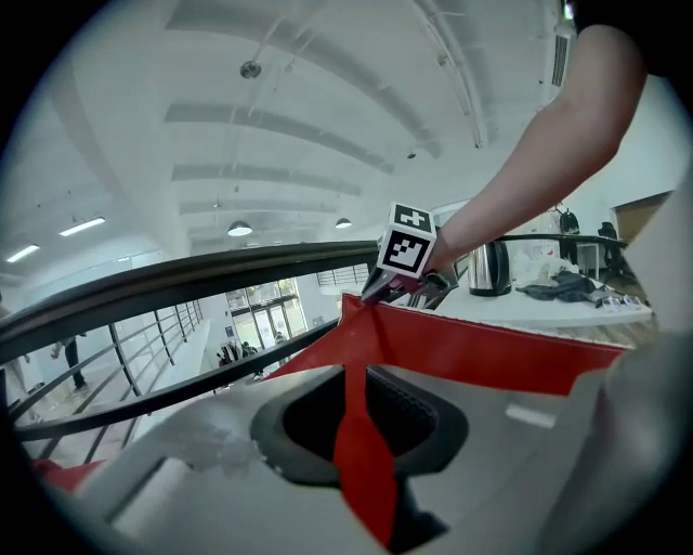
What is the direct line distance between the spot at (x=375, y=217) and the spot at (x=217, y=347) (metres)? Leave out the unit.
8.23
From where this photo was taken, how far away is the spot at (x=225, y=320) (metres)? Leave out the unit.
5.96
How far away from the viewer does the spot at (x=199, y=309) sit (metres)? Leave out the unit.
5.20
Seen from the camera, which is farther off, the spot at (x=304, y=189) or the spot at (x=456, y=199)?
spot at (x=304, y=189)
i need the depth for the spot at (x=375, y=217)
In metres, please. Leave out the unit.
5.60
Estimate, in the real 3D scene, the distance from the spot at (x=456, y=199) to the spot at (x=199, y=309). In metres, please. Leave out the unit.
9.73
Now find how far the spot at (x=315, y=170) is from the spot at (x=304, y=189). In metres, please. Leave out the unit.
0.78
